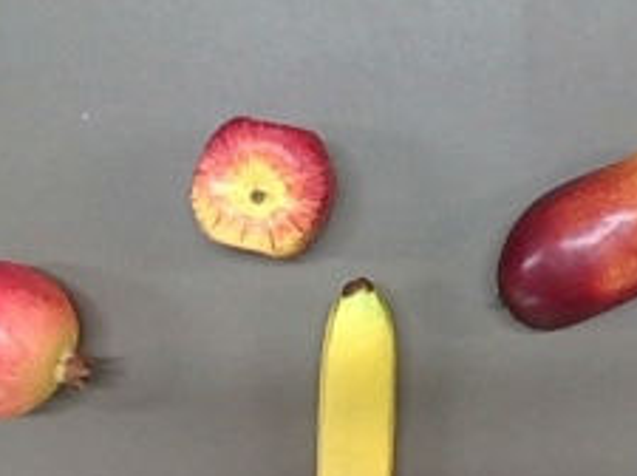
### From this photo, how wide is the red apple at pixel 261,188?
65 mm.

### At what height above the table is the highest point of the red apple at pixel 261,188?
61 mm.

